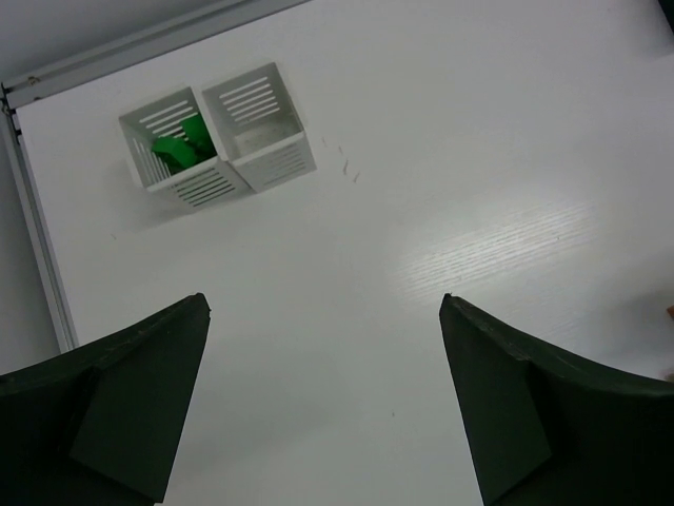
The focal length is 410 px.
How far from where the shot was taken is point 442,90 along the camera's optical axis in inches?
18.89

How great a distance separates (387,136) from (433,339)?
0.768 ft

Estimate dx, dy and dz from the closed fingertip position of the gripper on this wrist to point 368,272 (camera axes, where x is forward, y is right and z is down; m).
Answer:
(0.306, 0.036, 0.002)

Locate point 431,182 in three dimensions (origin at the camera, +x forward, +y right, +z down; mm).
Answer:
(466, 102, -80)

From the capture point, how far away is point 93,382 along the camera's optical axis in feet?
0.266

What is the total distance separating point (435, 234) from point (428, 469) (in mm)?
247

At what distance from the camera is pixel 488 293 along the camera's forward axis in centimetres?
44.7

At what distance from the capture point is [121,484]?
91mm

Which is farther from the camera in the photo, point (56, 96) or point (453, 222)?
point (56, 96)

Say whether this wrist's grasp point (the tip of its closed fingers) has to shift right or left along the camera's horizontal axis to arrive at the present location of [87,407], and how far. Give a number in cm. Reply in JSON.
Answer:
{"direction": "left", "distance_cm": 4.2}

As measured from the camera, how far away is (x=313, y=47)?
1.621ft

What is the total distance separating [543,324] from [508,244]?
0.306ft

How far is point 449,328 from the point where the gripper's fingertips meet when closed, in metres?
0.045

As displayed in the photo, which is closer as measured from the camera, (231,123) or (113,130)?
(231,123)

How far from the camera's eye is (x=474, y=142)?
0.470 m

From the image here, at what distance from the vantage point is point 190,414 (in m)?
0.442

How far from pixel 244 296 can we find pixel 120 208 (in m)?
0.181

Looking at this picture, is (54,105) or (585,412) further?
(54,105)

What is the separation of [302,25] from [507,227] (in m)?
0.341

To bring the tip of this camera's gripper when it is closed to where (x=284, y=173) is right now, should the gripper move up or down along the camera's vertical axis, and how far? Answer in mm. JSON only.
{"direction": "up", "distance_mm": 104}

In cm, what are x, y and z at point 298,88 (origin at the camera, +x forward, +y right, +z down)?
(48.8, -5.0, -19.6)

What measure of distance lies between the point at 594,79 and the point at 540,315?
282 mm

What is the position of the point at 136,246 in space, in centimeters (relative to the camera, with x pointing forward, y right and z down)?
(46.9, -23.4, -0.8)

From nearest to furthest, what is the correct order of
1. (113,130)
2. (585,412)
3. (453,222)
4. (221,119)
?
(585,412), (221,119), (453,222), (113,130)

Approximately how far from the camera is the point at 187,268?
46.4cm

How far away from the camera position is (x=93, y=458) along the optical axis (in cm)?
8.1

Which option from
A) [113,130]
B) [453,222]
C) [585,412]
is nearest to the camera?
[585,412]
